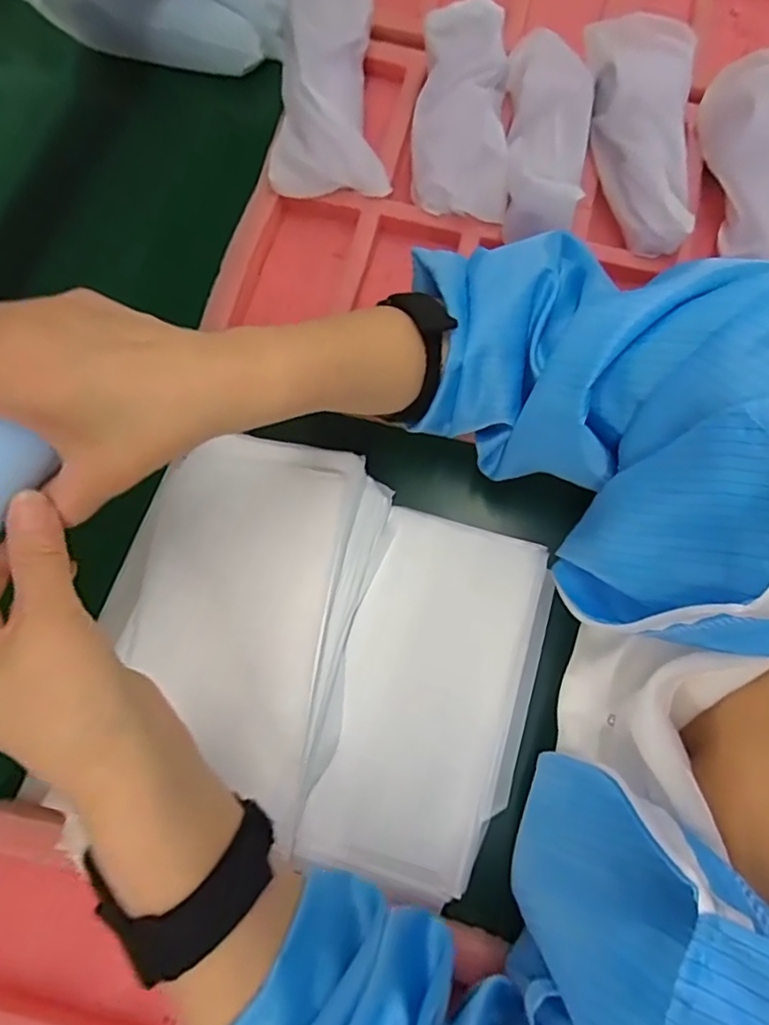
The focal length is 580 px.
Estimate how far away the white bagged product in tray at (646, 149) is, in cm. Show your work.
Opposite edges: (640, 12), (640, 255)
True size: about 19.3 cm
Apparent size = 255 - 12 = 243 px
Distance = focal length * true size / apparent size = 580 * 19.3 / 243 = 46.1 cm
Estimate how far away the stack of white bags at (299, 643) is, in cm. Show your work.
Opposite edges: (123, 564), (517, 757)
True size: about 29.6 cm
Apparent size = sqrt((517 - 123)^2 + (757 - 564)^2) = 439 px
Distance = focal length * true size / apparent size = 580 * 29.6 / 439 = 39.1 cm
